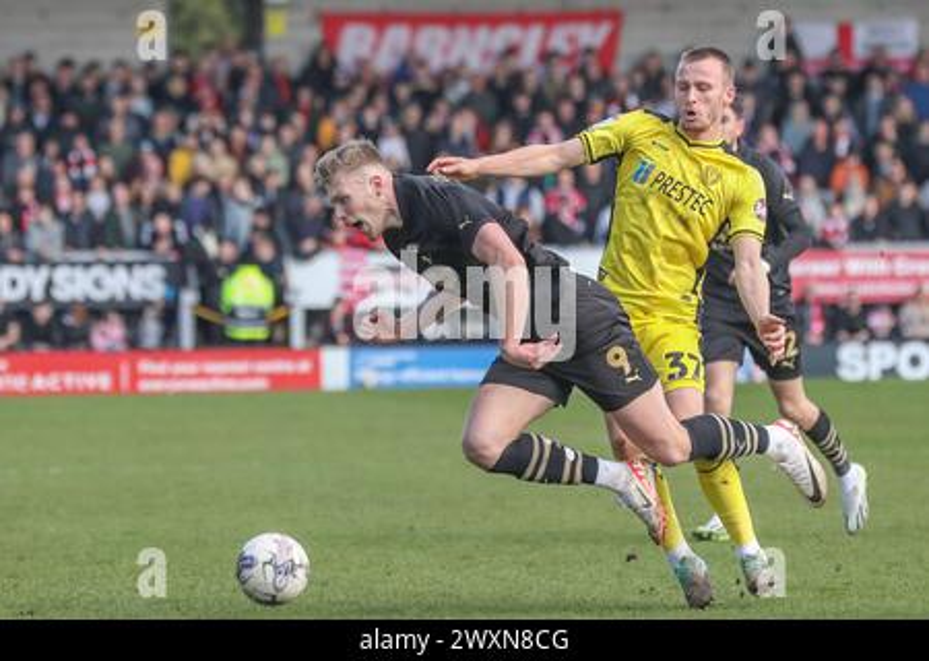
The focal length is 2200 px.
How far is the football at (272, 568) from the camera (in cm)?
901.6
